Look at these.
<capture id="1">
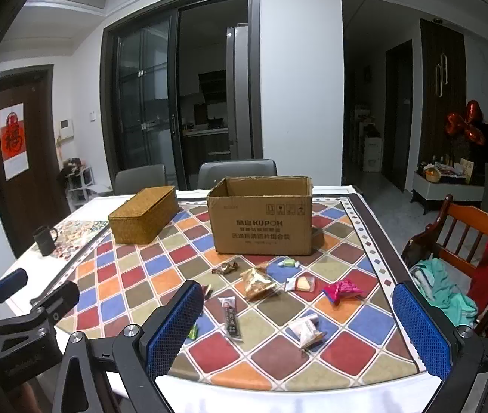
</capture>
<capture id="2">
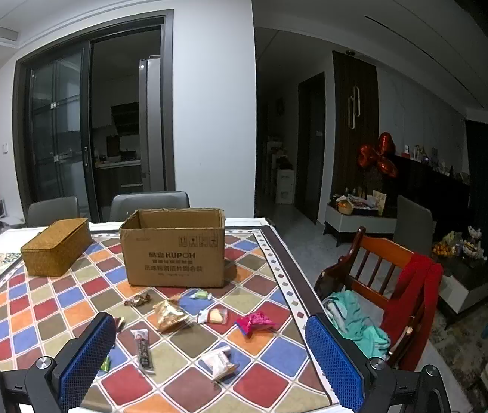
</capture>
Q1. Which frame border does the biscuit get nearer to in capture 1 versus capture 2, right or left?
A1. right

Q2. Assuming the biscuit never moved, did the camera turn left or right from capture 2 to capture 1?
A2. left

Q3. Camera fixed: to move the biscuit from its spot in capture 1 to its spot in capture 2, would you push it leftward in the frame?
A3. yes

